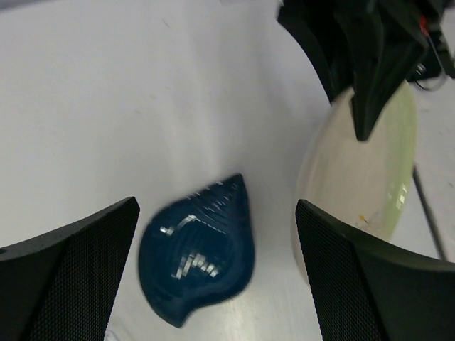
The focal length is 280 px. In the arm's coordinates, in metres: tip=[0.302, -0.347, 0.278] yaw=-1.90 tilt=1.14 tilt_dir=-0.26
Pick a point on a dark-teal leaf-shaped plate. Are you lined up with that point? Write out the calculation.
Dark-teal leaf-shaped plate: at (195, 259)
Spot straight below the gripper: (247, 228)
Error right in the picture ≈ -0.068 m
Error up in the picture ≈ -0.041 m
Picture right, in the arm's axes = (cos(yaw), sin(yaw)) = (cos(-1.90), sin(-1.90)) = (-0.323, -0.946)
Picture up, in the arm's axes = (-sin(yaw), cos(yaw)) = (0.946, -0.323)
Move = error right × picture right + error up × picture up = -0.068 × (-0.323, -0.946) + (-0.041) × (0.946, -0.323) = (-0.017, 0.078) m
Goal = tip + move = (0.302, -0.347) + (-0.017, 0.078) = (0.285, -0.269) m
Length of the move = √((-0.017)² + 0.078²) = 0.080 m
Lined up (within 0.02 m)? 0.080 ≥ 0.02, so no
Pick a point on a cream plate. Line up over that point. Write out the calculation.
Cream plate: at (355, 185)
Spot straight below the gripper: (247, 228)
Error right in the picture ≈ 0.102 m
Error up in the picture ≈ 0.029 m
Picture right, in the arm's axes = (cos(yaw), sin(yaw)) = (cos(-1.90), sin(-1.90)) = (-0.323, -0.946)
Picture up, in the arm's axes = (-sin(yaw), cos(yaw)) = (0.946, -0.323)
Move = error right × picture right + error up × picture up = 0.102 × (-0.323, -0.946) + 0.029 × (0.946, -0.323) = (-0.006, -0.106) m
Goal = tip + move = (0.302, -0.347) + (-0.006, -0.106) = (0.296, -0.453) m
Length of the move = √((-0.006)² + (-0.106)²) = 0.106 m
Lined up before the move (within 0.02 m)? 0.106 ≥ 0.02, so no
